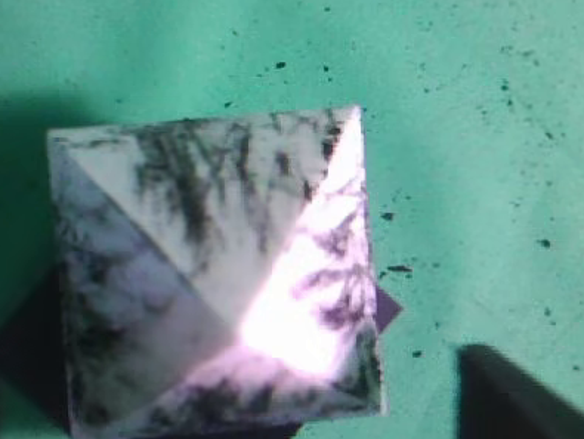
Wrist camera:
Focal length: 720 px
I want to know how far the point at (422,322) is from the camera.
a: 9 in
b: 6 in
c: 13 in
a

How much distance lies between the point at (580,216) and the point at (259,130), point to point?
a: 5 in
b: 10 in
a

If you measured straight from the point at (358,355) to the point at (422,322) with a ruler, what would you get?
3 in

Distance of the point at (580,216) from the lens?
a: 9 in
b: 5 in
a

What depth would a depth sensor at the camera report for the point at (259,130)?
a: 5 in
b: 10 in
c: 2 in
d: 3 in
a

